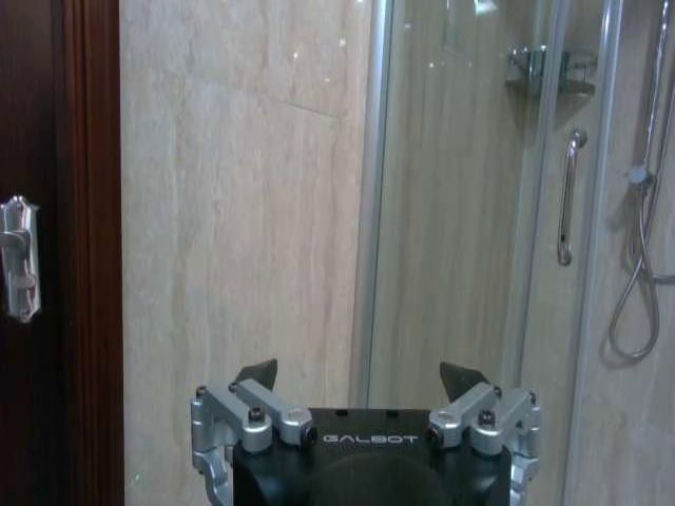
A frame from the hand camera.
**Question:** Depth reading at pixel x=299, y=97? I need it in millimeters. A rough figure will do.
**Answer:** 668 mm

**Question:** Please tell me the depth of pixel x=647, y=252 as seen from the camera. I need it in millimeters. A rough figure will do.
**Answer:** 1031 mm

**Question:** Report the depth value at pixel x=561, y=79. I need it in millimeters. A rough figure will do.
**Answer:** 517 mm

**Question:** Checking: how far is pixel x=643, y=209 from my camera right now? I need it in millimeters. A rough figure will do.
**Answer:** 1041 mm

